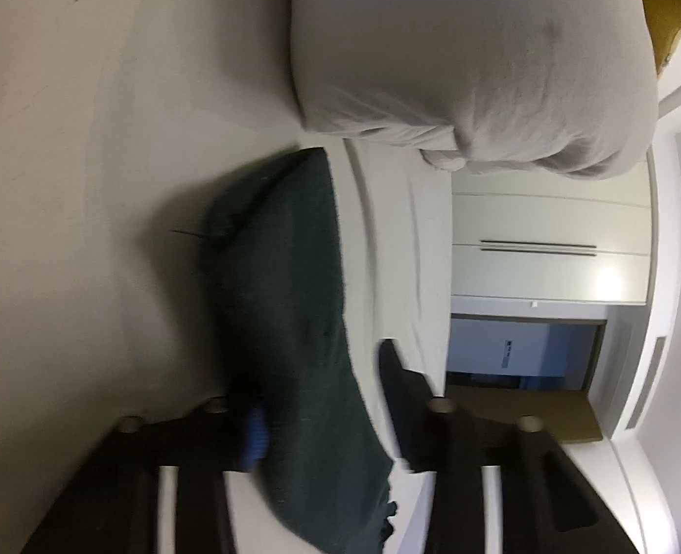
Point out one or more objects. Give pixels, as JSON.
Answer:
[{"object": "sleeve", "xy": [289, 307]}]

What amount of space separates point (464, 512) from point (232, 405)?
6.9cm

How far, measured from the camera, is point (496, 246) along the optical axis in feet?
8.072

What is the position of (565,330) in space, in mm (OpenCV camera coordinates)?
(2858, 685, 3015)

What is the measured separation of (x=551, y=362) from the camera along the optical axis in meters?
3.190

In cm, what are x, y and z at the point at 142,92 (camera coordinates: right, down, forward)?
(-7.0, -6.6, 7.6)

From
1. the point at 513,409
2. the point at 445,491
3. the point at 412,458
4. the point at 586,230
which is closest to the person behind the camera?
the point at 445,491

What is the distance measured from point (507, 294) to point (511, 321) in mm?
983

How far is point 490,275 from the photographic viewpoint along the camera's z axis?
8.413 ft

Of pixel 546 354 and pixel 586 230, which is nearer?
pixel 586 230

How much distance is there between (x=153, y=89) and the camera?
7.9 cm

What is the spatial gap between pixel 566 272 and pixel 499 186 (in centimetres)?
100.7

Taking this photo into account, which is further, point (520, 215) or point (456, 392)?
point (456, 392)

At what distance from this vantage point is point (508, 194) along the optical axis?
2.302 meters

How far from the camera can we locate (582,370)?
2.938 meters

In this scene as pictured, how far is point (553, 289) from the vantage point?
2282mm

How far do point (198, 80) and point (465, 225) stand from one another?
274.7 centimetres

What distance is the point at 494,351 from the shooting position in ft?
11.472
